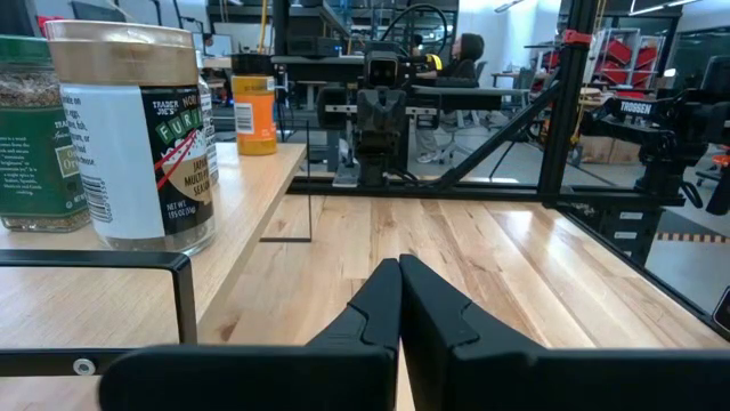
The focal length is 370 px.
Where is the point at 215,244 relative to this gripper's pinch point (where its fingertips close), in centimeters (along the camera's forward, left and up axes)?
(9.7, 9.6, -0.1)

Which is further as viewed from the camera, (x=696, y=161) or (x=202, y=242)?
(x=696, y=161)

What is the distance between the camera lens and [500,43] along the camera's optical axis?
15.315 ft

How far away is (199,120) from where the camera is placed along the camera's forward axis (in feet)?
0.641

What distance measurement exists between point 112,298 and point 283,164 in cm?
23.0

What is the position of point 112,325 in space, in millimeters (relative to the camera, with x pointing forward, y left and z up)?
(142, 99, -45)

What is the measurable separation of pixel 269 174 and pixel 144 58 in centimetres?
17.1

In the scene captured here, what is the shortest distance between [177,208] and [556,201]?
74.5 cm

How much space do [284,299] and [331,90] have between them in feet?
1.091

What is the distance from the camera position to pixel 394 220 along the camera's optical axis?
616mm

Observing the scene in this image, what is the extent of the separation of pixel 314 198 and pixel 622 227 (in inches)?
25.99

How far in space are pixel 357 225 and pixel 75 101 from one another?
447mm

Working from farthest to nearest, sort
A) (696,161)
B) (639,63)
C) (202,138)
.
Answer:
(639,63) → (696,161) → (202,138)

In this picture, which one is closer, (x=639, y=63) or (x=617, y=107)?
(x=617, y=107)

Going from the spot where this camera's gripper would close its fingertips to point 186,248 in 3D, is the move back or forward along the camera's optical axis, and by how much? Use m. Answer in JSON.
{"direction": "forward", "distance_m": 0.089}

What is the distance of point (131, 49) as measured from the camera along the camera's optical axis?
163 millimetres

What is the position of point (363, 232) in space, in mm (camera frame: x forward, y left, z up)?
(568, 7, -35)

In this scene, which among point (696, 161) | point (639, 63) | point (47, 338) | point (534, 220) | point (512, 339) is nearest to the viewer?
point (512, 339)

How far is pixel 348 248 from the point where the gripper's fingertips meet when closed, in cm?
41.1

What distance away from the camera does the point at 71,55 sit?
0.529ft

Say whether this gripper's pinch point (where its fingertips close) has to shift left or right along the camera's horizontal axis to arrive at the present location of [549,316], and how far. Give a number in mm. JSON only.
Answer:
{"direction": "right", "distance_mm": 181}

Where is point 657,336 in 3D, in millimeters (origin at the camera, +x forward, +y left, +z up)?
(365, -289, -126)

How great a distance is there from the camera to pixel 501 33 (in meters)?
4.625

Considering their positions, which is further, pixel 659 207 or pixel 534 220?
pixel 659 207

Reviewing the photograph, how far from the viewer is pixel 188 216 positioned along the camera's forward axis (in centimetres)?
19.7

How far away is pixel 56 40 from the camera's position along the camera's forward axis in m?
0.160

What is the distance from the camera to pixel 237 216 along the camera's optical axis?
244mm
